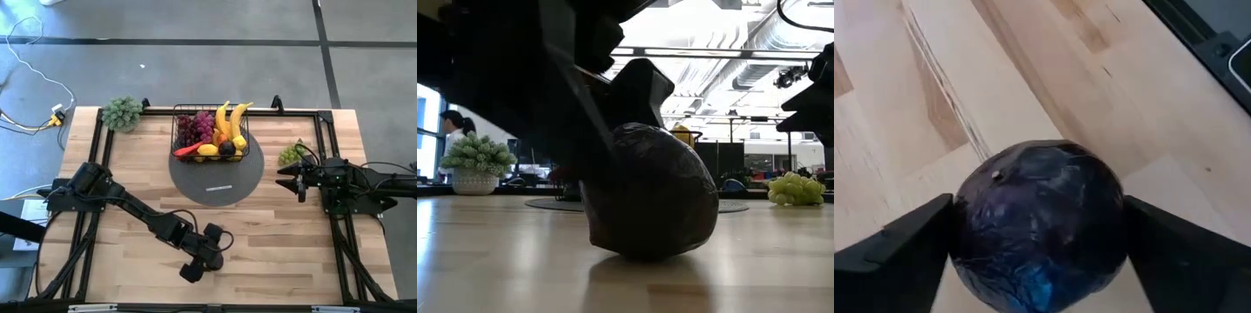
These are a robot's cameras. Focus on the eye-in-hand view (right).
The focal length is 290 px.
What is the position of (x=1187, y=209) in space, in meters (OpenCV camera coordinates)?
(0.068, 0.025, 0.142)

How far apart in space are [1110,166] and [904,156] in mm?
105

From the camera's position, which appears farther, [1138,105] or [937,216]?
[1138,105]

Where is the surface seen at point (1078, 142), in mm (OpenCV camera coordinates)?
(18, -7, 149)

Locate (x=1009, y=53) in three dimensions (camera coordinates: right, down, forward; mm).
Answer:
(-19, -59, 163)

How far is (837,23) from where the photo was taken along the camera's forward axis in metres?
0.165

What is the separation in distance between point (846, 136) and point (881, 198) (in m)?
0.041

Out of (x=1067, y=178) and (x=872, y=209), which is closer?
(x=1067, y=178)

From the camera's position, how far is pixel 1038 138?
14.8cm

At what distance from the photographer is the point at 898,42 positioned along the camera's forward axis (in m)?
0.163

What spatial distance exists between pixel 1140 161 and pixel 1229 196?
44mm

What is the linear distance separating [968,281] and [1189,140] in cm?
12.6

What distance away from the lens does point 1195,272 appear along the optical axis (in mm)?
71

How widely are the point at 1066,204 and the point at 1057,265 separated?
0.055 feet

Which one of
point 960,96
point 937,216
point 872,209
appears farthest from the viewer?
point 960,96

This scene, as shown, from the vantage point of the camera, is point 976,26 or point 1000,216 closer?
point 1000,216

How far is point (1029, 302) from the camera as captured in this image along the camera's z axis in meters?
0.079

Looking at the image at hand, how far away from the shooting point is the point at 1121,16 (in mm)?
175

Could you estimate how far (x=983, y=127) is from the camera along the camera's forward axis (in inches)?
5.83

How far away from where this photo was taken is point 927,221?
7.7 cm

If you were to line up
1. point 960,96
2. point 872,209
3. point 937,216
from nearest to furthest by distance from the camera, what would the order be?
1. point 937,216
2. point 872,209
3. point 960,96

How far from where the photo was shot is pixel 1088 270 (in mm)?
83
